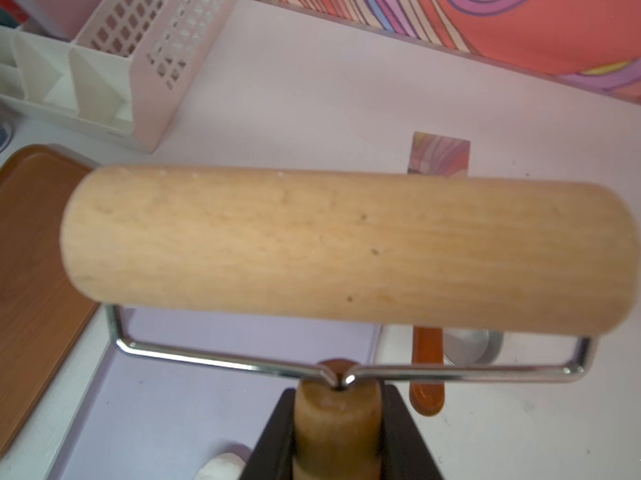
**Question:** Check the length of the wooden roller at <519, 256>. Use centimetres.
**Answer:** Around 12.7 centimetres, longest side.

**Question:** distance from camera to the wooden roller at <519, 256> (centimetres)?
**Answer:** Close to 6.6 centimetres.

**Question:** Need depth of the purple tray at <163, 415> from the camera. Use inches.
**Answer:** Roughly 12.5 inches from the viewpoint.

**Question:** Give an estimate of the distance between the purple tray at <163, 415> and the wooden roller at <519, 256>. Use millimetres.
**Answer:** roughly 373 millimetres

